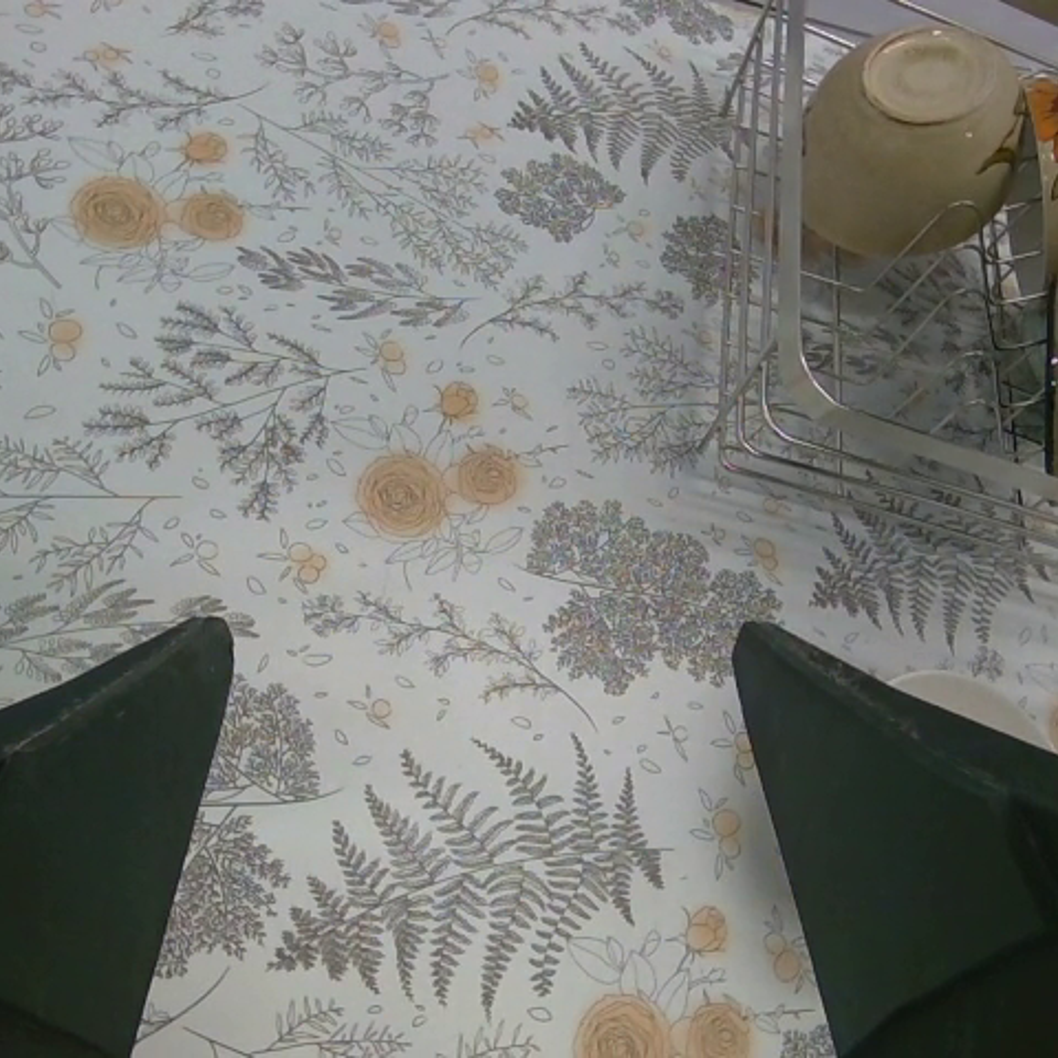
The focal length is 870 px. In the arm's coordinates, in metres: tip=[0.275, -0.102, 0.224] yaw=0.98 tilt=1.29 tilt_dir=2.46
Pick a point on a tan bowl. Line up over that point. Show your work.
Tan bowl: at (915, 115)
Going straight down, the gripper lands at: (323, 782)
Offset right in the image ≈ 0.233 m
Offset up in the image ≈ 0.297 m
Image right, in the arm's axes = (cos(yaw), sin(yaw)) = (cos(0.98), sin(0.98)) = (0.557, 0.830)
Image up, in the arm's axes = (-sin(yaw), cos(yaw)) = (-0.830, 0.557)
Move = offset right · image right + offset up · image up = 0.233 · (0.557, 0.830) + 0.297 · (-0.830, 0.557) = (-0.117, 0.359) m
New position = tip + move = (0.275, -0.102) + (-0.117, 0.359) = (0.158, 0.257) m
Distance to move = √((-0.117)² + 0.359²) = 0.378 m
Lined up to begin with (within 0.02 m)? 0.378 ≥ 0.02, so no
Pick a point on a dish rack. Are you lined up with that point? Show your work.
Dish rack: at (882, 384)
Going straight down, the gripper lands at: (323, 782)
Offset right in the image ≈ 0.290 m
Offset up in the image ≈ 0.227 m
Image right, in the arm's axes = (cos(yaw), sin(yaw)) = (cos(0.98), sin(0.98)) = (0.557, 0.830)
Image up, in the arm's axes = (-sin(yaw), cos(yaw)) = (-0.830, 0.557)
Move = offset right · image right + offset up · image up = 0.290 · (0.557, 0.830) + 0.227 · (-0.830, 0.557) = (-0.027, 0.367) m
New position = tip + move = (0.275, -0.102) + (-0.027, 0.367) = (0.248, 0.265) m
Distance to move = √((-0.027)² + 0.367²) = 0.368 m
Lined up (within 0.02 m)? 0.368 ≥ 0.02, so no
